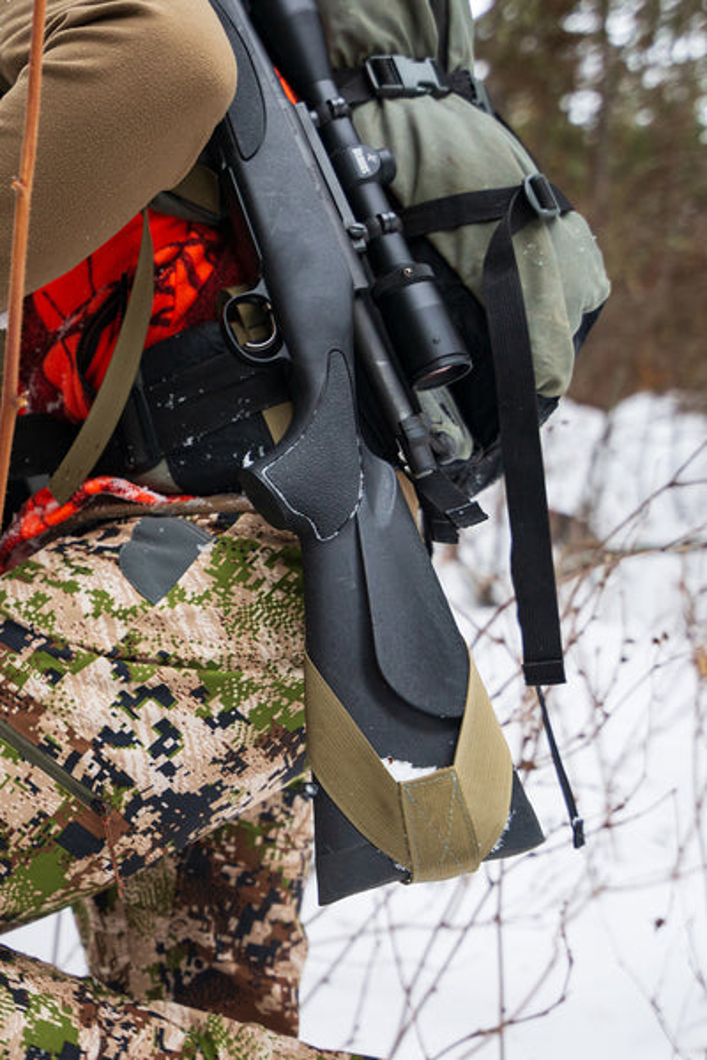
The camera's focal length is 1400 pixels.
How far into the scene is the black sling strap @ 513,400, counting from the camera? Reply in plain English. Approximately 36.5 in.
How far back from the lens is the black plastic buckle @ 403,76? Reply in plain English. Roughly 37.2 in.
Where along the depth axis is the point at 223,615, counting from the camera? Reply in plain English. Estimated at 35.2 in.
Is the point at 200,857 in excess of 71 in from the lens? no
